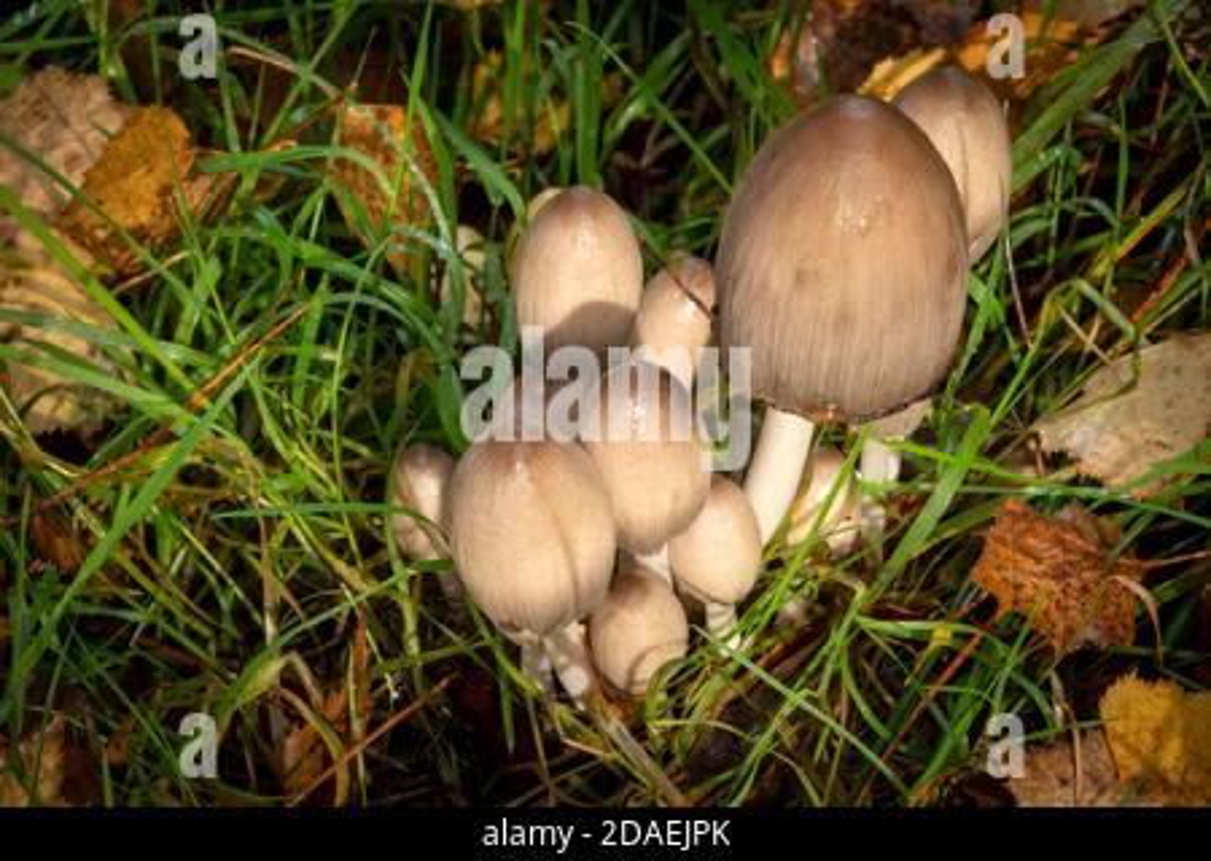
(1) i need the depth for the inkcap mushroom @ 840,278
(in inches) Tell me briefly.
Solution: The inkcap mushroom @ 840,278 is at a depth of 15.0 inches.
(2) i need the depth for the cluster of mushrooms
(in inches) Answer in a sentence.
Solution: The cluster of mushrooms is at a depth of 15.3 inches.
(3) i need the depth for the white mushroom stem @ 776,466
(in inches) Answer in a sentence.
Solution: The white mushroom stem @ 776,466 is at a depth of 17.9 inches.
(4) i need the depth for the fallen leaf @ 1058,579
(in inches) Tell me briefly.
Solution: The fallen leaf @ 1058,579 is at a depth of 17.8 inches.
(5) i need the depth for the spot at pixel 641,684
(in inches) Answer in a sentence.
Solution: The spot at pixel 641,684 is at a depth of 17.8 inches.
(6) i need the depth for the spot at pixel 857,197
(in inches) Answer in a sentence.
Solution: The spot at pixel 857,197 is at a depth of 14.9 inches.
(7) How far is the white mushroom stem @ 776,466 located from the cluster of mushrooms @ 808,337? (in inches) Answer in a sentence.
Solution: The cluster of mushrooms @ 808,337 lies at a distance from the white mushroom stem @ 776,466 of about 2.8 inches.
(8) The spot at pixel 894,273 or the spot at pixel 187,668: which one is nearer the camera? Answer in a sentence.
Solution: Of the spot at pixel 894,273 and the spot at pixel 187,668, the one in front from the camera's view is the spot at pixel 894,273.
